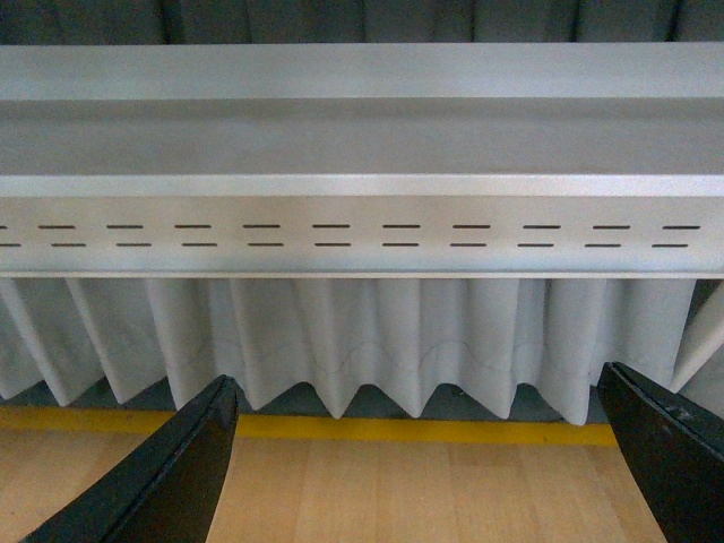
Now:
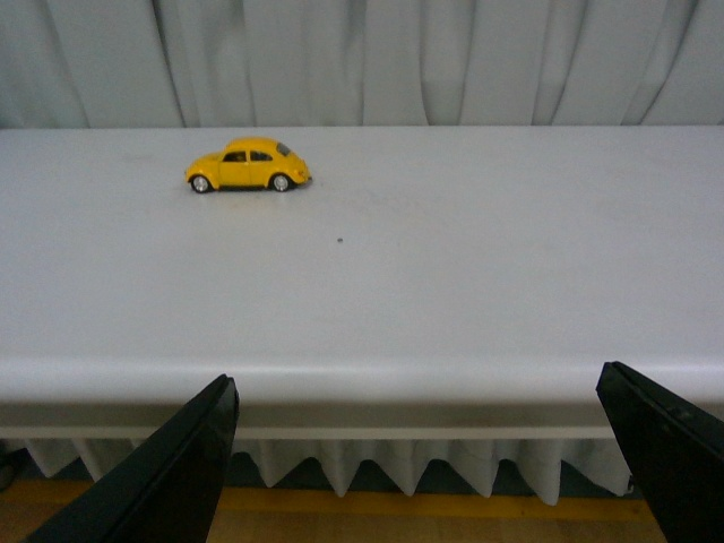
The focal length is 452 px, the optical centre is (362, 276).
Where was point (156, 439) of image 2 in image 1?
on the gripper
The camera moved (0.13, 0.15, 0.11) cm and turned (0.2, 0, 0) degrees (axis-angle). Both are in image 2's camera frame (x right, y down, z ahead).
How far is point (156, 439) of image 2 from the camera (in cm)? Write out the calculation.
Same point in image 1: it moves with the camera, so can't triangulate
Depth by eye ≈ 7.8 cm
